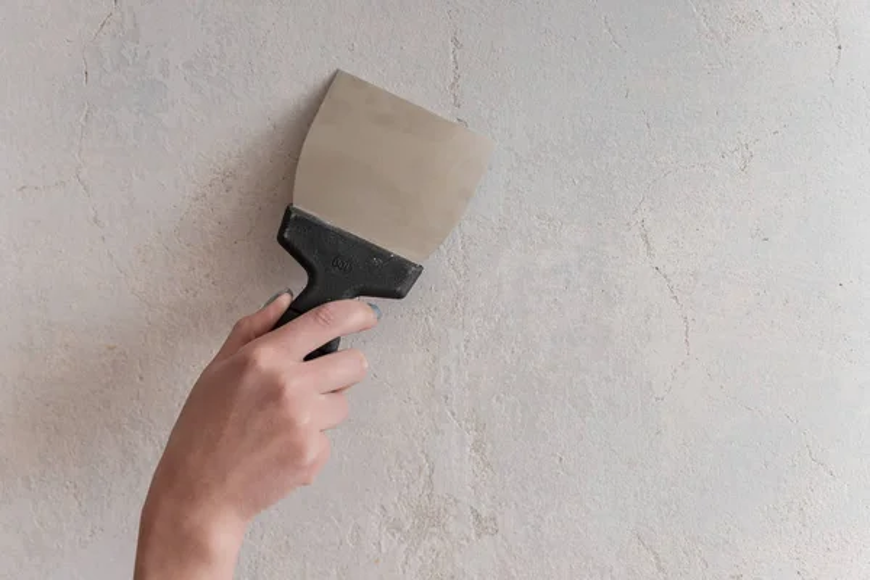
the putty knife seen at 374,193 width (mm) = 97
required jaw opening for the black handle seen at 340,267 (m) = 0.08
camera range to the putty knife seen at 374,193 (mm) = 711
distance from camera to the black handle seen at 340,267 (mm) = 697
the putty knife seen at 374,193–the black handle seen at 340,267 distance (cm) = 5
